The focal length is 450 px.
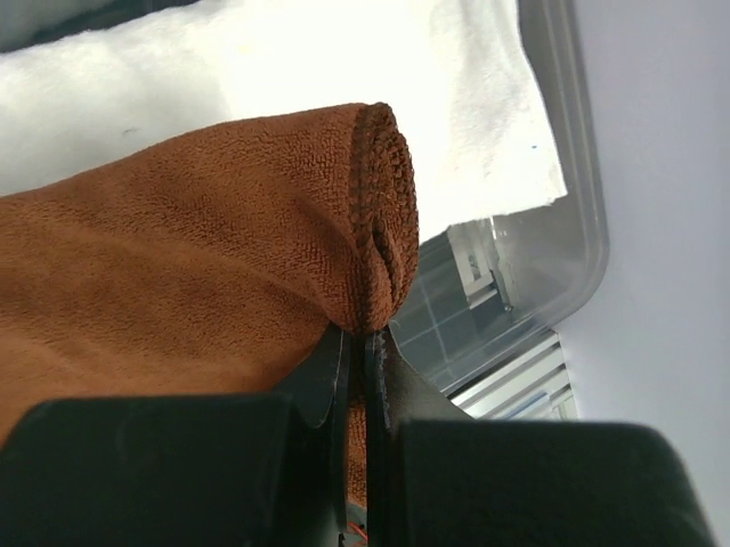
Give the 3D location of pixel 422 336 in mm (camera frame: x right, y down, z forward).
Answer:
(50, 58, 404)

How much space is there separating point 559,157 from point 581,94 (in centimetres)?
4.3

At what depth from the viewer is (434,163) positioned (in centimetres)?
31.5

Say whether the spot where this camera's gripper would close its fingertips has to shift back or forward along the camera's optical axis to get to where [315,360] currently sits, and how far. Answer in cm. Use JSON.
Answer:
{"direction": "back", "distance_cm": 4.9}

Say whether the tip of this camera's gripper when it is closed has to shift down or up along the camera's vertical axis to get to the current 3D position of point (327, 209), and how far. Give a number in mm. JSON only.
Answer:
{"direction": "up", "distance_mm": 36}

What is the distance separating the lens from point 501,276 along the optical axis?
0.42 m

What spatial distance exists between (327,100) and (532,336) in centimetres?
31.9

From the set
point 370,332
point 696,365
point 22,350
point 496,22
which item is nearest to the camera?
point 370,332

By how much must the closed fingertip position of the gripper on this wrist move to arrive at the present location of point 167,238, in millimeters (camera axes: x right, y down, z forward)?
(-66, -30, 4)

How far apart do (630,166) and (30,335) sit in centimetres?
34.2

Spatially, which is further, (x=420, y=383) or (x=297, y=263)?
(x=297, y=263)

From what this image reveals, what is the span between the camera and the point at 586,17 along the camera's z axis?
269 mm

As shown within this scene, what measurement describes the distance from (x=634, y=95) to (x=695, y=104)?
3.6cm

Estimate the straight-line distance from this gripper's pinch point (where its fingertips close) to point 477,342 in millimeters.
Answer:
307

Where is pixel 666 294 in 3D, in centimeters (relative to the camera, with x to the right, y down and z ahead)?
(21.7, 1.6, 32.1)

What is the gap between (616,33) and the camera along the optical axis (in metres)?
0.26

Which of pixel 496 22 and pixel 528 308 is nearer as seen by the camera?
pixel 496 22

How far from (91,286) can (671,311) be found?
1.196 feet

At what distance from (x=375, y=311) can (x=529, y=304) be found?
342 millimetres

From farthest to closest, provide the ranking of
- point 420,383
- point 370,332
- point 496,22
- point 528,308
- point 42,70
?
point 528,308, point 496,22, point 42,70, point 370,332, point 420,383

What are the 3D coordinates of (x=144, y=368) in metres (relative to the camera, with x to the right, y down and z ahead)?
(-0.081, 0.035, 0.162)

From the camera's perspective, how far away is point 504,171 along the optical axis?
0.30 m

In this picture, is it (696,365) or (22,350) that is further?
(696,365)

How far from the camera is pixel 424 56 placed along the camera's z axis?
28.7 cm

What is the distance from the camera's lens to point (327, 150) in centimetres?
12.4

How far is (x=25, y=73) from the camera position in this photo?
0.745ft

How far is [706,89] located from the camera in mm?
231
